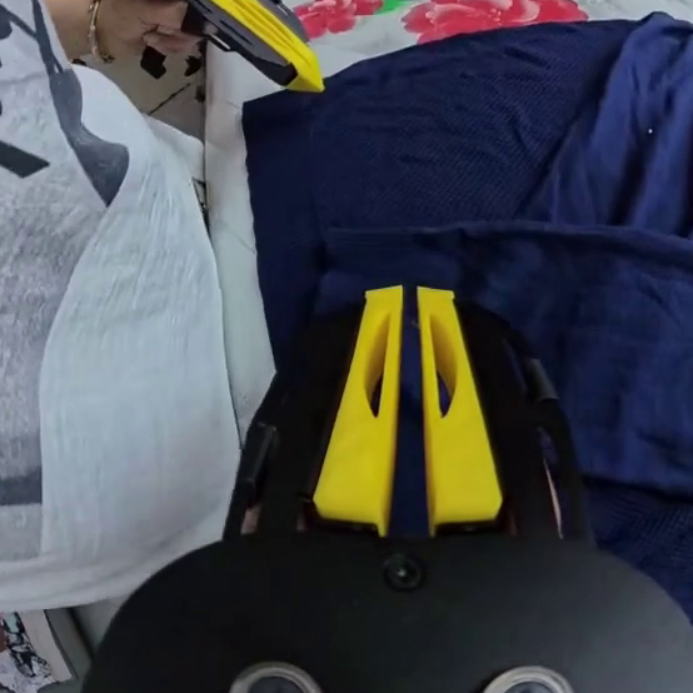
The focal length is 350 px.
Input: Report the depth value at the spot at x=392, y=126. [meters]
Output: 0.224 meters.
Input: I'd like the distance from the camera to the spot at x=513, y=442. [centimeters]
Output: 6.8 centimeters.
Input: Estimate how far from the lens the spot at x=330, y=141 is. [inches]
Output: 9.4 inches.
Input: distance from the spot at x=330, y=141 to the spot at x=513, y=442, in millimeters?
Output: 248 millimeters.
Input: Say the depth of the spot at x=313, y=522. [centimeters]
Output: 6.6 centimeters.
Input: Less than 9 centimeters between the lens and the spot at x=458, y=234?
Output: No.
